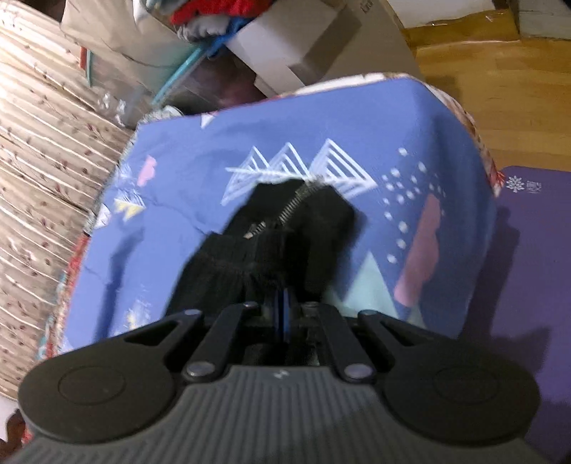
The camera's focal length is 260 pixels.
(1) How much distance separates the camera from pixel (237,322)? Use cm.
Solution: 8.2 centimetres
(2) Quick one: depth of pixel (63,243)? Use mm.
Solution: 1038 millimetres
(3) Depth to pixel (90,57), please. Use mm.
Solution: 596 millimetres
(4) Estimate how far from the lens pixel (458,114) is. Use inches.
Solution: 8.2 inches
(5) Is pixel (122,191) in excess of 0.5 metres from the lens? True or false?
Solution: true
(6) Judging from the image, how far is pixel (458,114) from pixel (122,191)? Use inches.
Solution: 29.3 inches
